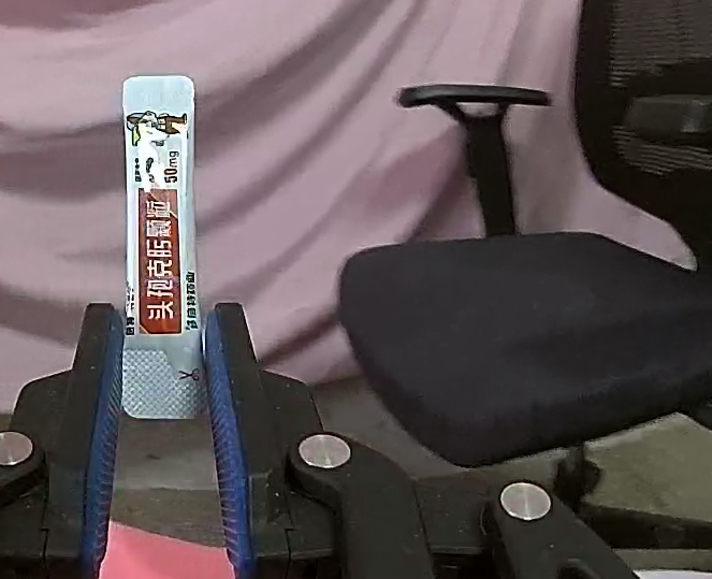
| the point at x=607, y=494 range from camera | 112.3 cm |
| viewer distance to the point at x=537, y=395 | 47.0 cm |
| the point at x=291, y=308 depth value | 102.5 cm |
